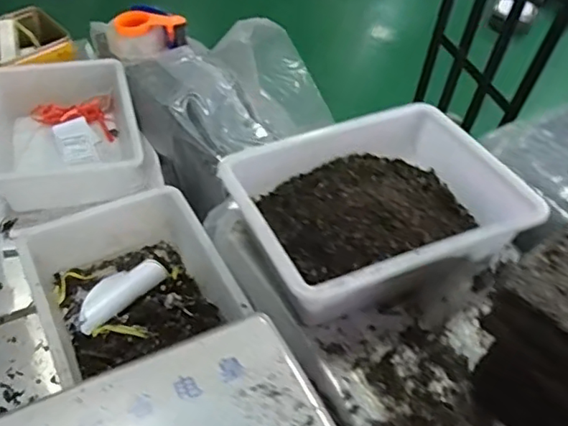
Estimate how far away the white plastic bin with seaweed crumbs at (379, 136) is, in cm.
80.9
